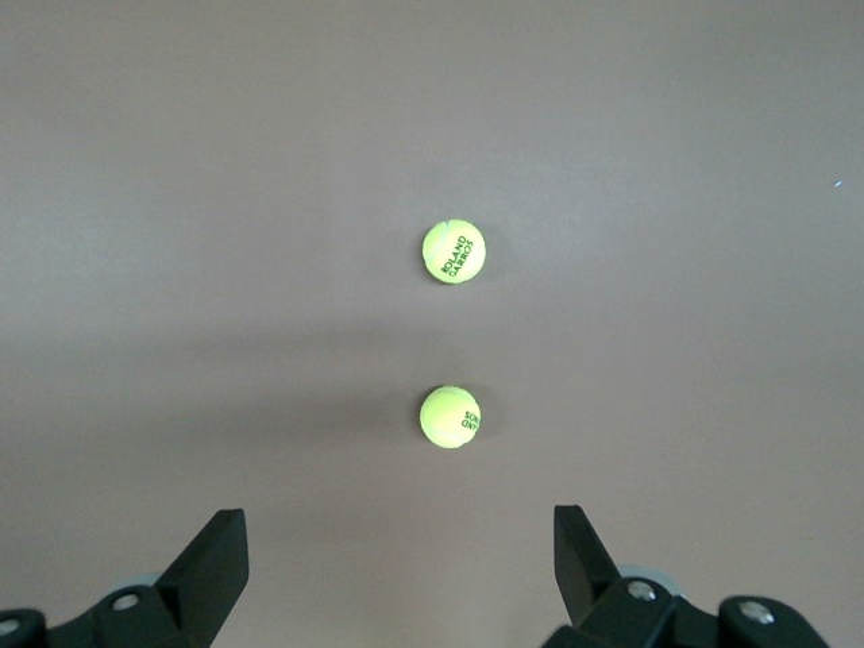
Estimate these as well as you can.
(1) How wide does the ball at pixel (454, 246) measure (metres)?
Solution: Around 0.066 m.
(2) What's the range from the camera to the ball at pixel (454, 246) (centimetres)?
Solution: Around 54.3 cm.
